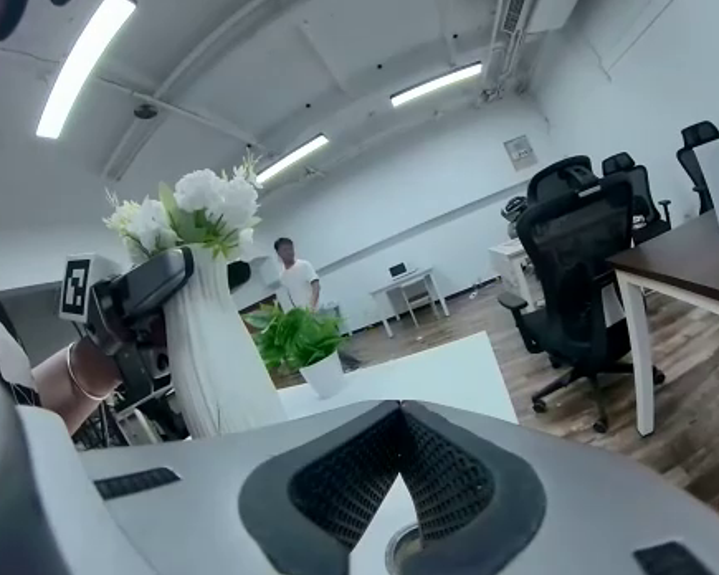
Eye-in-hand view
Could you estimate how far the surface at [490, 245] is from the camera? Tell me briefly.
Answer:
It's 3.89 m away.
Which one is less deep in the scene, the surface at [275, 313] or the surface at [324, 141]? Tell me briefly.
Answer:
Should be the surface at [275, 313].
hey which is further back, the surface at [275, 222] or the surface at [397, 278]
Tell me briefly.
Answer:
Farther: the surface at [275, 222]
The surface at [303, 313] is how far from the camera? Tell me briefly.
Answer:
Approximately 0.53 m.
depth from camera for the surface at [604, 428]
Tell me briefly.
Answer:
Close to 0.67 m.
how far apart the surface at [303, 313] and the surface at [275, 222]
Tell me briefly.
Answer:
About 4.98 m apart.
